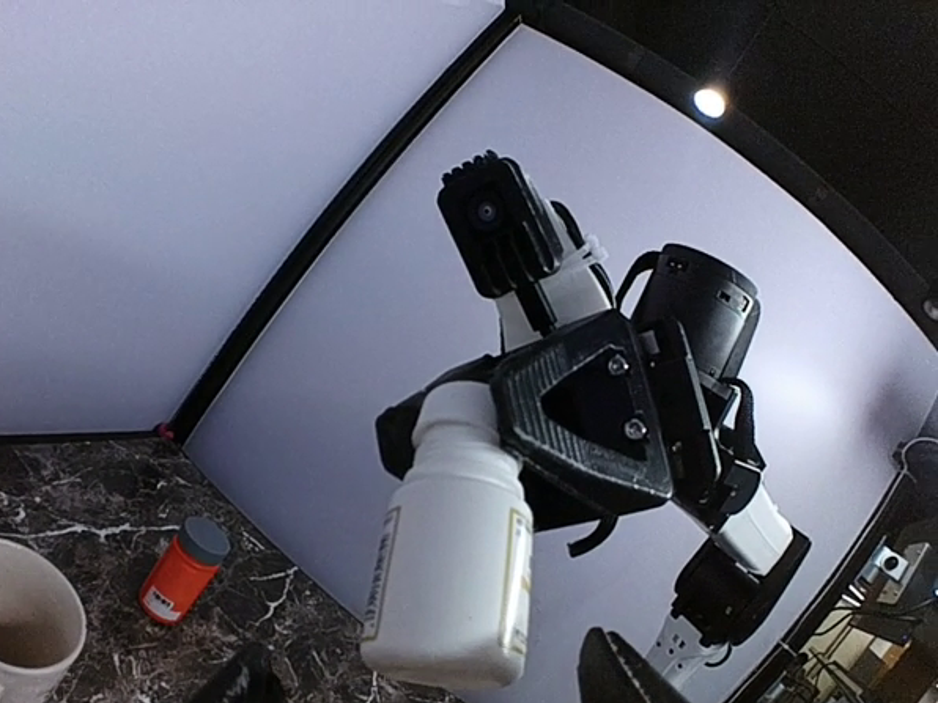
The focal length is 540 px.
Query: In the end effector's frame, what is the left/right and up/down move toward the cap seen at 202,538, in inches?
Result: left by 8.1 in; down by 9.2 in
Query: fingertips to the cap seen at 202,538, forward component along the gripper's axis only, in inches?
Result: 11.6 in
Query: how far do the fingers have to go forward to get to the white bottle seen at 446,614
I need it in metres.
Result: 0.006 m
